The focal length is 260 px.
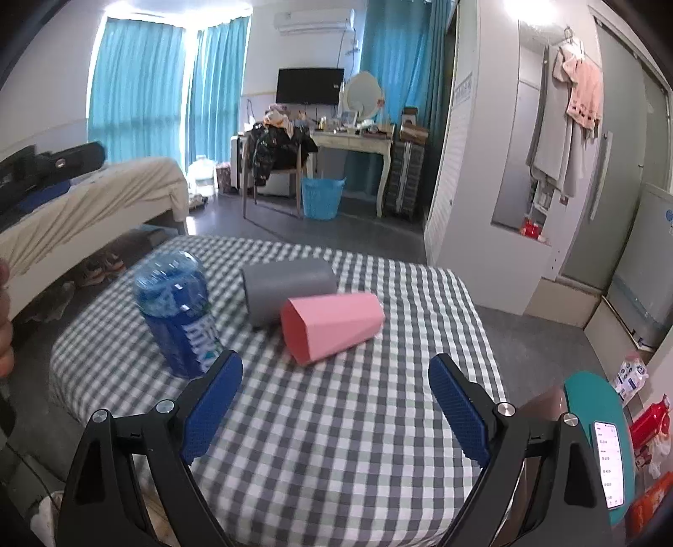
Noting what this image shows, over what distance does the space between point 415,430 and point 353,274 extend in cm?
25.9

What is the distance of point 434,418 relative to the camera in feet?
0.694

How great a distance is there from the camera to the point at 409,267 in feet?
1.451

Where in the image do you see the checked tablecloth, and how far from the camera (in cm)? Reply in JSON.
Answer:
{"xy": [337, 421], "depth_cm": 20.6}

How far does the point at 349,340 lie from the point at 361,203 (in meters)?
2.437

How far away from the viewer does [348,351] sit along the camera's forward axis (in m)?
0.278

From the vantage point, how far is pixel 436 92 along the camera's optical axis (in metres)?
1.851

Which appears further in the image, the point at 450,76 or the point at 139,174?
the point at 450,76

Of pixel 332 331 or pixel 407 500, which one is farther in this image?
pixel 332 331

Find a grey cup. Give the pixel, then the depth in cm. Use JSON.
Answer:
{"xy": [288, 288], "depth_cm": 27.4}

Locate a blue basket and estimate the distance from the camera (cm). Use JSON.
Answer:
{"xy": [322, 198], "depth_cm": 196.9}

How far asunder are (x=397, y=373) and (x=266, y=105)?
124.51 inches

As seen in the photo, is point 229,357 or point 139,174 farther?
point 139,174

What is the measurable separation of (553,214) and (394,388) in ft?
4.193

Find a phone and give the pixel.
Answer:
[608,459]

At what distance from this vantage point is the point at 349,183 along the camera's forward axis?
2.586 metres

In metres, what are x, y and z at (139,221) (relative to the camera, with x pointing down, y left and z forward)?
(-0.368, 1.178, 1.189)

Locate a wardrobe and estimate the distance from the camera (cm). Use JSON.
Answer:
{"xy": [463, 147], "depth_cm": 94.0}

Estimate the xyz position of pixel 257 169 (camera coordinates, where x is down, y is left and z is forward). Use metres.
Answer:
(-0.785, 0.546, 1.617)

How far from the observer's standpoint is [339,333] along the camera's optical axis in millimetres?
242

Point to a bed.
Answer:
(84,202)

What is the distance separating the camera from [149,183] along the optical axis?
117.5 centimetres

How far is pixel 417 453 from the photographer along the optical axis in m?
0.180
